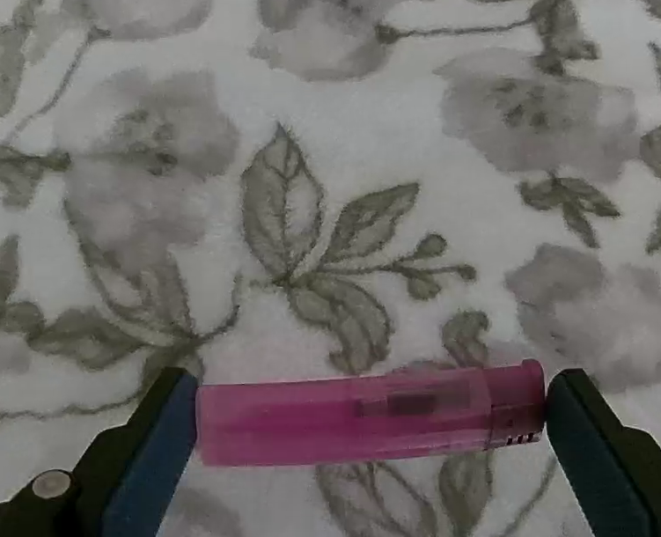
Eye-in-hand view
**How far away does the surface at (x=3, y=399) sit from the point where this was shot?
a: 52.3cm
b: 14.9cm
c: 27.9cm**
b

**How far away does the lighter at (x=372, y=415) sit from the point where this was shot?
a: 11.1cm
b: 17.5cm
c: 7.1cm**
a

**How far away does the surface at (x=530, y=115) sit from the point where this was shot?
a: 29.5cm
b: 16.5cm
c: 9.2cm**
b

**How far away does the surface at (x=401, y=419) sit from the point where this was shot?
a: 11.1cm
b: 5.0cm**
a

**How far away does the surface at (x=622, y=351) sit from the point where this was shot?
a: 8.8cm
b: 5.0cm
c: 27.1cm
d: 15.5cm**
d

